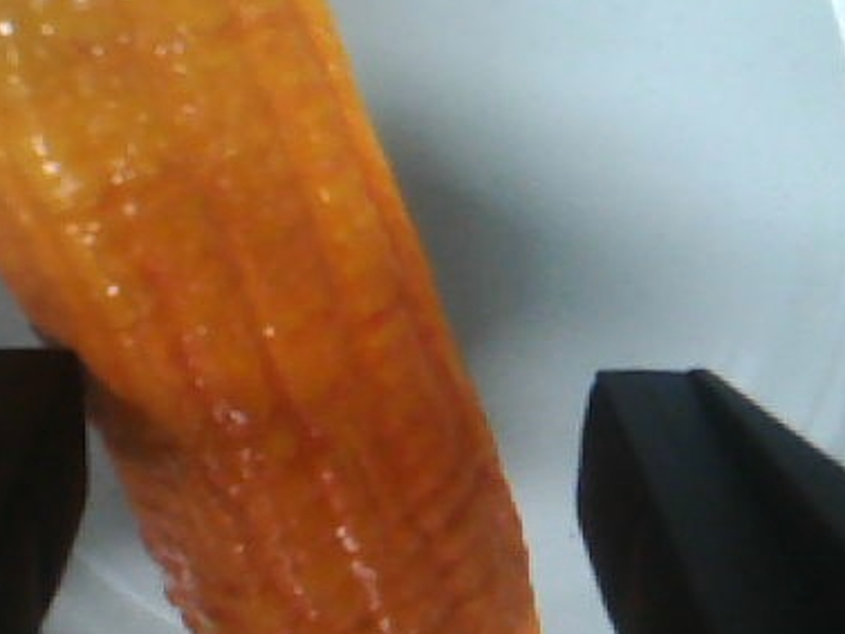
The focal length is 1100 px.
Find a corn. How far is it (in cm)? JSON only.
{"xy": [115, 54], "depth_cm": 10.9}
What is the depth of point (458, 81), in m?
0.163
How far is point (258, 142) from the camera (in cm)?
11.4
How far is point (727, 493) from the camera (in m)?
0.092
